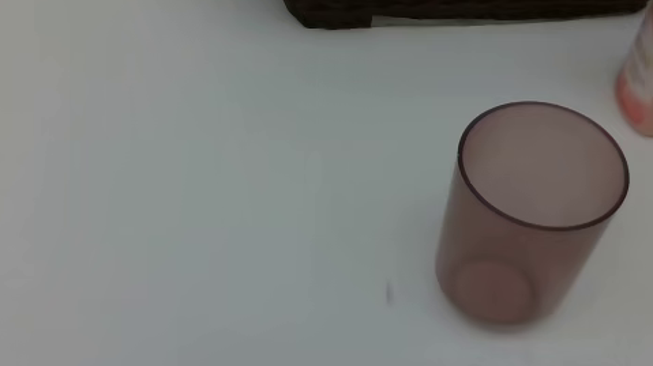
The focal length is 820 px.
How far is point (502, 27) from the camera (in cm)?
53.3
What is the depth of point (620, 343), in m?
0.40
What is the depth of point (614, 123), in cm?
48.6
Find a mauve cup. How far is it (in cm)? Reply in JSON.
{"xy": [539, 185], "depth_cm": 37.6}
